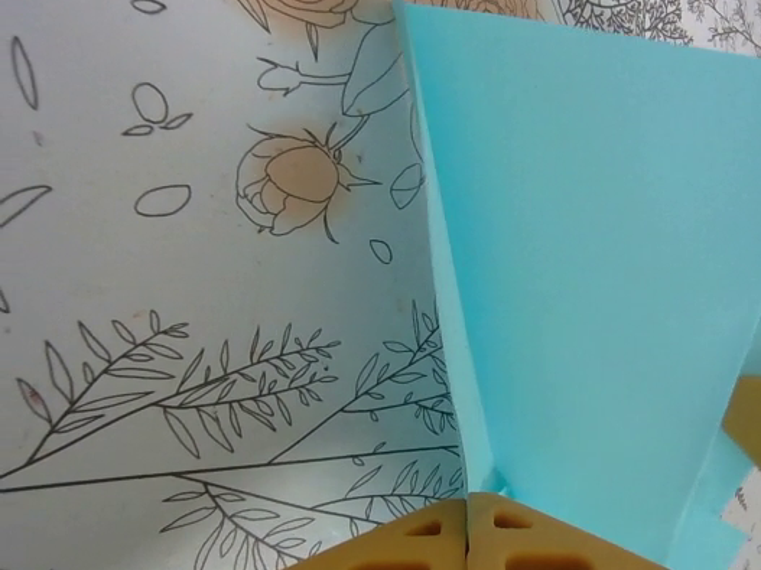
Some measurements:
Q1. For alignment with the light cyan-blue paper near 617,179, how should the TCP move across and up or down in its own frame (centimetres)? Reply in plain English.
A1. The sideways and vertical offset from the gripper's axis to the light cyan-blue paper near 617,179 is 3.0 cm to the right and 4.7 cm up.

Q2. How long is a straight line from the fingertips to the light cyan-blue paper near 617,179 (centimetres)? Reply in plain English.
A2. The separation between the fingertips and the light cyan-blue paper near 617,179 measures 7.1 cm.

